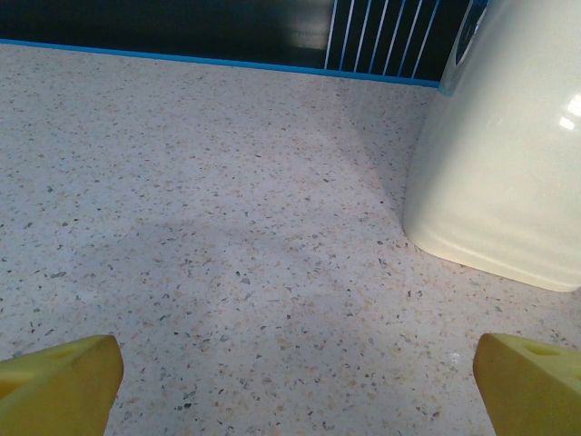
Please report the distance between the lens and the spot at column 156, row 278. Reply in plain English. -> The spot at column 156, row 278 sits 7.7 in from the camera.
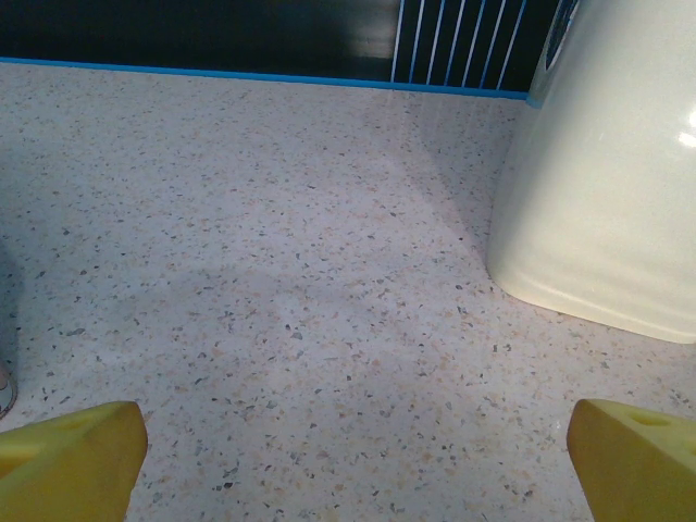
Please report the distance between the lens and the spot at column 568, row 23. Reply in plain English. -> The spot at column 568, row 23 sits 6.6 in from the camera.
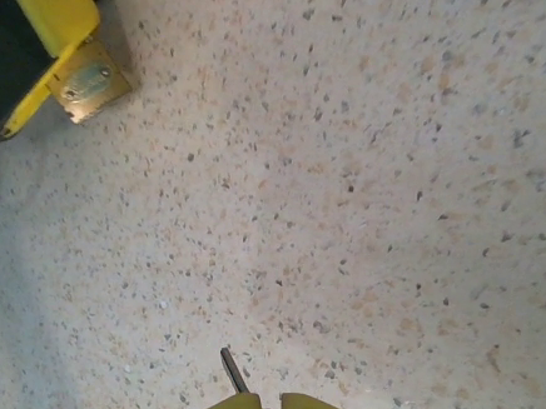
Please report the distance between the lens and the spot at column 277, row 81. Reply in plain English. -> The spot at column 277, row 81 sits 6.8 in from the camera.
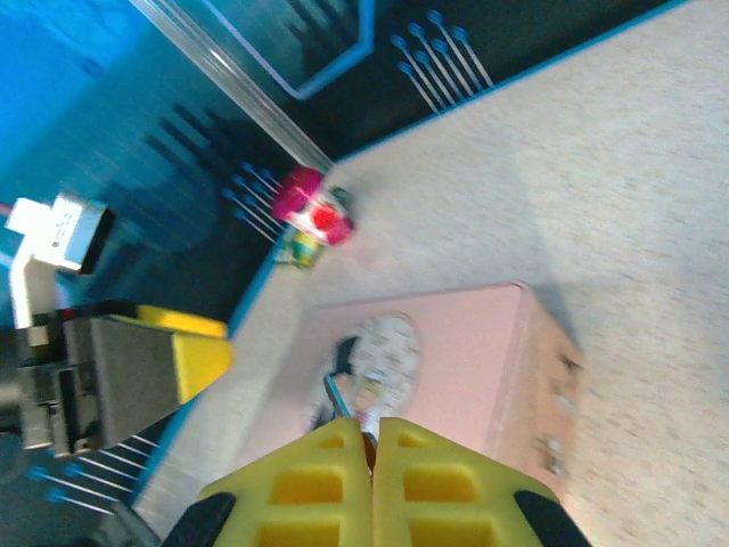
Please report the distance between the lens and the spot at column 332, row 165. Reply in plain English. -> The spot at column 332, row 165 sits 38.9 in from the camera.
